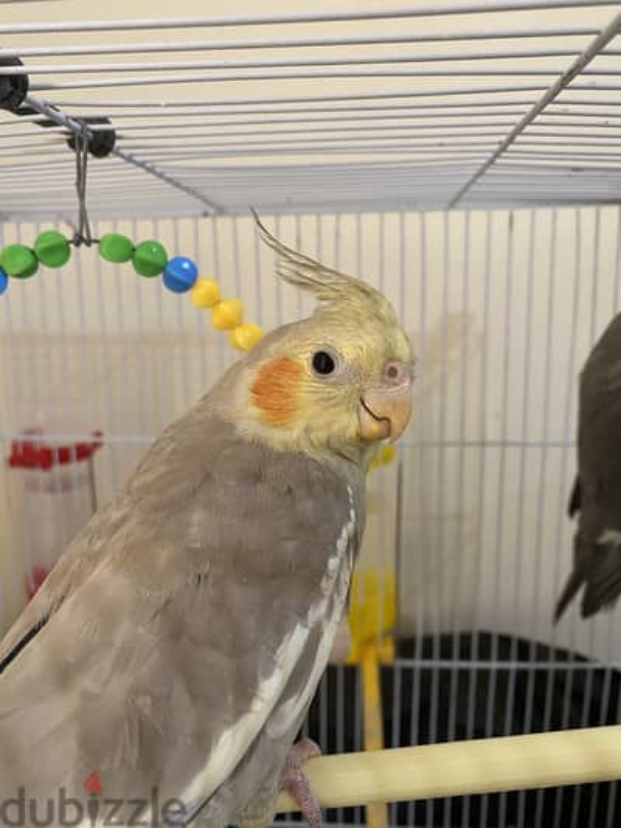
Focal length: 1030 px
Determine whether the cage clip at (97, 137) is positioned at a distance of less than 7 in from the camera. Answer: no
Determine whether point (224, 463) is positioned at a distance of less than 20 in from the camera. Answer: yes
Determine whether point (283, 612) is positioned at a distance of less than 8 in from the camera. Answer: no
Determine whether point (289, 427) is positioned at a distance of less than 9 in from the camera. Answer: no
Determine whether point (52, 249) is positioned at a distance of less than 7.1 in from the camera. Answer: no
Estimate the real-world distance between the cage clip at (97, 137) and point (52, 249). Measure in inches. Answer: ~1.9 in
